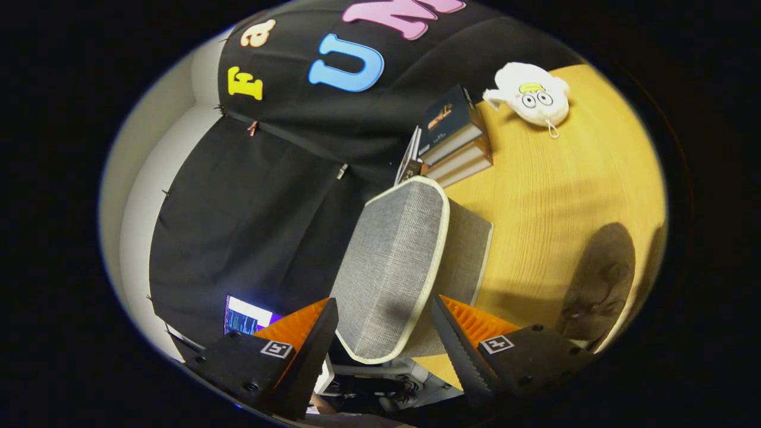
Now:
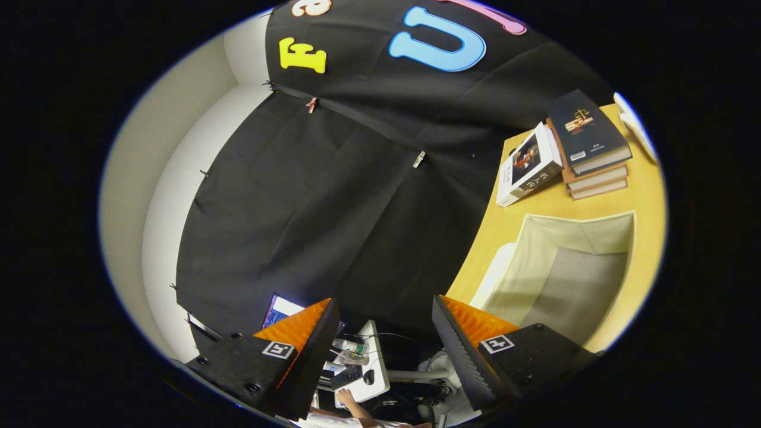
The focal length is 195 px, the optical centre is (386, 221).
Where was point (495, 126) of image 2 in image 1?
[401, 135]
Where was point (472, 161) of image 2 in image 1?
[389, 168]
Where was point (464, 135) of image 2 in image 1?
[376, 146]
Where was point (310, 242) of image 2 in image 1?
[253, 250]
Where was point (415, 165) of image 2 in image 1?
[339, 177]
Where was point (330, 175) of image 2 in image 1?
[267, 190]
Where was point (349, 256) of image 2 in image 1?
[287, 260]
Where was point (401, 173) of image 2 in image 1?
[327, 185]
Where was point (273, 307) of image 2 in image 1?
[229, 307]
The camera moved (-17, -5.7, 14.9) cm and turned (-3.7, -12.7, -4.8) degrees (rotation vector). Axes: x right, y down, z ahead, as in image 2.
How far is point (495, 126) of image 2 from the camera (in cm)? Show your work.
Match in image 1: (401, 135)
Lens distortion: too large to triangulate
Depth by eye ≈ 64.6 cm
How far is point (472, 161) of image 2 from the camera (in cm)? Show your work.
Match in image 1: (389, 168)
Lens distortion: too large to triangulate
Depth by eye ≈ 92.9 cm
